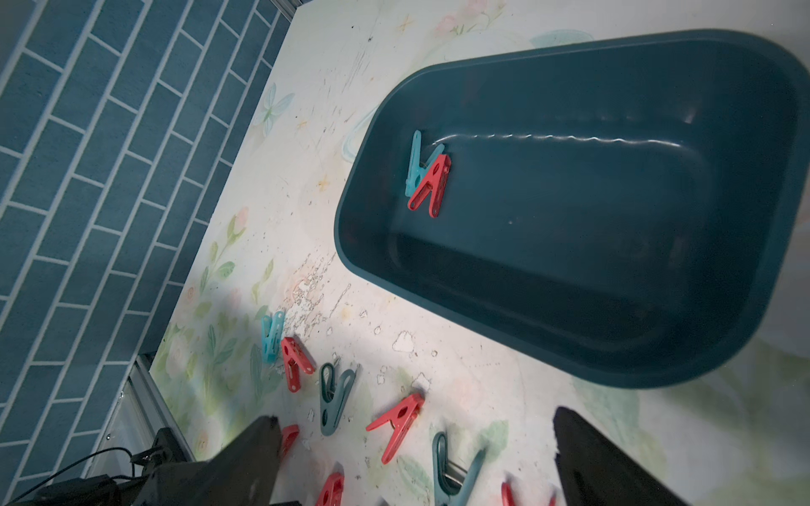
For the fingers to line up with the teal clothespin at (333, 396), the hand should shift 0.07 m to the left.
Between the red clothespin at (400, 415) and the orange clothespin at (293, 355), the end-of-arm tool is nearest to the red clothespin.
Ignoring sideways offset, the teal clothespin at (333, 396) is ahead of the fingertips along the approach axis by 0.12 m.
